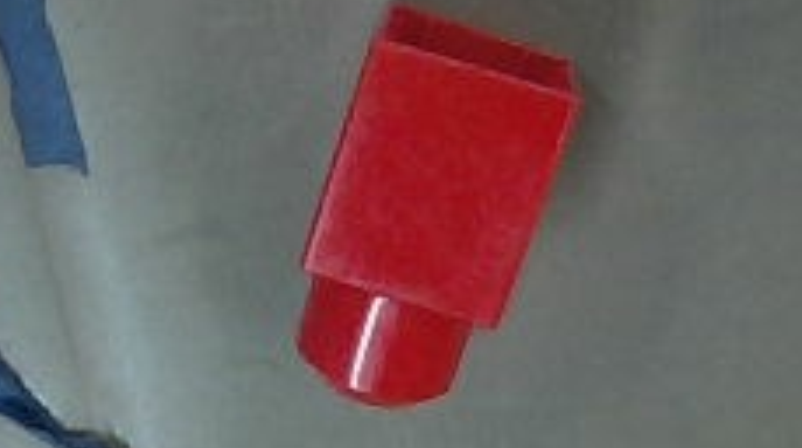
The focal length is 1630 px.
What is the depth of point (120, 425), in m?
0.28
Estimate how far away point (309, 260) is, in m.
0.24
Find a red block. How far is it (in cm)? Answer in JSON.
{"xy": [457, 120], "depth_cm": 23.0}
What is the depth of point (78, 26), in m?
0.26
